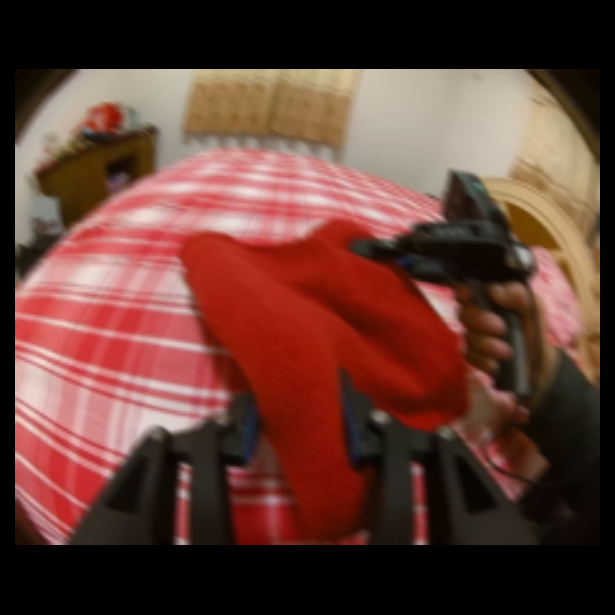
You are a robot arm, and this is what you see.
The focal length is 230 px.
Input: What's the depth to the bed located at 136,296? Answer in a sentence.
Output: Seen from the camera, the bed located at 136,296 lies at a depth of 0.184 m.
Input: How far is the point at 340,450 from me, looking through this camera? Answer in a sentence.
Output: The distance between the lens and the point at 340,450 is 0.078 m.
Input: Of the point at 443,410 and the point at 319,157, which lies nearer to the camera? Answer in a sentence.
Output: In the depth comparison of the point at 443,410 and the point at 319,157, the closer one is the point at 443,410.
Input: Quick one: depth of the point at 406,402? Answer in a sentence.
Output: In this image, the depth of the point at 406,402 is roughly 0.137 m.
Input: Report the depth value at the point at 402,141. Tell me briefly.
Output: The point at 402,141 sits 1.449 m from the camera.
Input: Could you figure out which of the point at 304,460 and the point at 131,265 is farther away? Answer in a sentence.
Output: Between the point at 304,460 and the point at 131,265, the greater distance from the camera belongs to the point at 131,265.
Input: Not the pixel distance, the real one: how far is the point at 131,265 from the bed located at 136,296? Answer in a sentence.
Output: A straight line from the point at 131,265 to the bed located at 136,296 would be 0.062 m long.
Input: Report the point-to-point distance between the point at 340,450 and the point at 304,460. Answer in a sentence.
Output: Measured point to point, the point at 340,450 and the point at 304,460 are 0.017 m apart.
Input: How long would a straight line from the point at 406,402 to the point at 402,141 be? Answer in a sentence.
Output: The actual distance between the point at 406,402 and the point at 402,141 is close to 2.340 m.
